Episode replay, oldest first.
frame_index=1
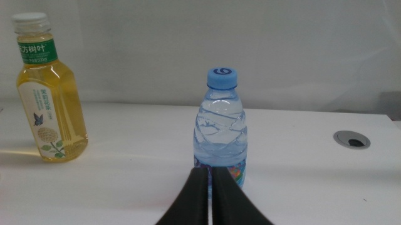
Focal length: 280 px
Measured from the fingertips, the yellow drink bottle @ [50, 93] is 32.0 cm away.
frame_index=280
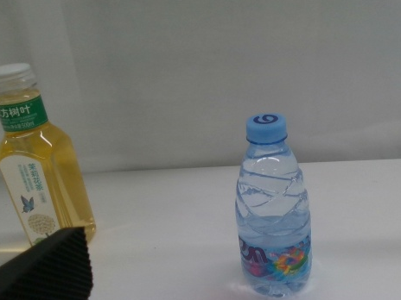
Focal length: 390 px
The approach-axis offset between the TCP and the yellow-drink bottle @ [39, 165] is 24.6 cm.
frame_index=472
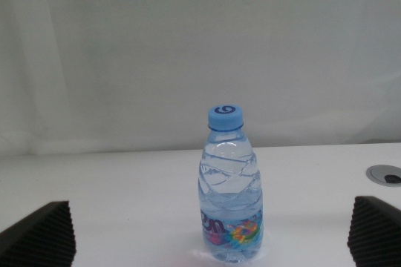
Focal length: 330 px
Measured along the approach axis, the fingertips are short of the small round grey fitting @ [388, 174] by 33.5 cm.
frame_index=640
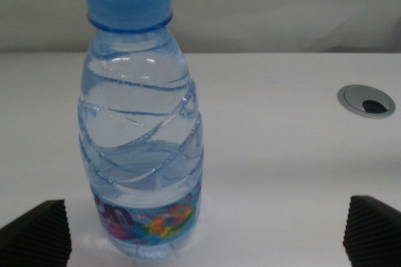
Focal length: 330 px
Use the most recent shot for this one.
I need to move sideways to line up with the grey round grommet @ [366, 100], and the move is 17.6 cm right.
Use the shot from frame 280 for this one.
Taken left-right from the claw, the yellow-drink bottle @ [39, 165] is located 19.7 cm left.
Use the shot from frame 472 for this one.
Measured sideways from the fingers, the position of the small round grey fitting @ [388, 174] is 26.2 cm right.
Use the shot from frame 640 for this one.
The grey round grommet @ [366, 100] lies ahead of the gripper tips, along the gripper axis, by 24.9 cm.
